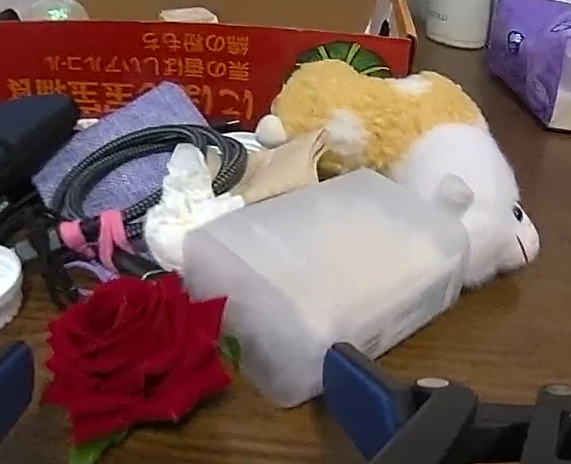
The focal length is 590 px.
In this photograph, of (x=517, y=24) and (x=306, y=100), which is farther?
(x=517, y=24)

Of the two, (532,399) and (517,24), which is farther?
(517,24)

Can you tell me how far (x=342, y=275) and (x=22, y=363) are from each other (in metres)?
0.093

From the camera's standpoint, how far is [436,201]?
215 mm

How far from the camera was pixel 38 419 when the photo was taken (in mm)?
165

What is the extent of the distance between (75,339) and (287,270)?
0.209ft

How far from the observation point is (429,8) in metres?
0.548

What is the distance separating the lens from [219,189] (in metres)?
0.225

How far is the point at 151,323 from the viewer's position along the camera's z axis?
0.160 m

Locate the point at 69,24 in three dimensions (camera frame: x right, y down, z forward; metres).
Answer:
(-0.119, -0.118, 0.302)

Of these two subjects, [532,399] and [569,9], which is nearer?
[532,399]

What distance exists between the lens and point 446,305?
0.207m

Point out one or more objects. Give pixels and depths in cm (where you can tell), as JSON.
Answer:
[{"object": "translucent white container", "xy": [330, 274], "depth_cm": 17.0}, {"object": "plush toy", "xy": [401, 116], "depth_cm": 25.6}, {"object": "coiled black cable", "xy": [155, 155]}, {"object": "open red cardboard box", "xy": [36, 72], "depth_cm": 31.8}, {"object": "purple tissue pack", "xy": [568, 60], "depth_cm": 35.1}]

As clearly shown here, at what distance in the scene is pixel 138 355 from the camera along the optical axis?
0.512 feet

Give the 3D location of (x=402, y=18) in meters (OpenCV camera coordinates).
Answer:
(0.073, -0.126, 0.335)

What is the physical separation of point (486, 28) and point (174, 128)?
391mm

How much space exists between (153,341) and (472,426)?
0.097 meters

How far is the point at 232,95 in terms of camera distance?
313 millimetres
